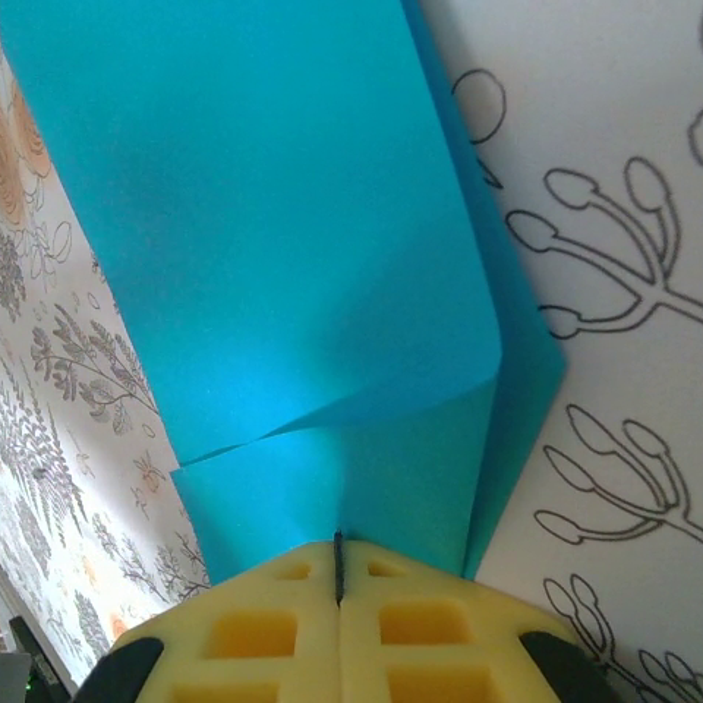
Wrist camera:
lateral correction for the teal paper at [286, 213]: Left 0.8 centimeters
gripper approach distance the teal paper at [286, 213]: 1.0 centimeters
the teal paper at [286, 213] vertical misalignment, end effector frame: Up 5.6 centimeters
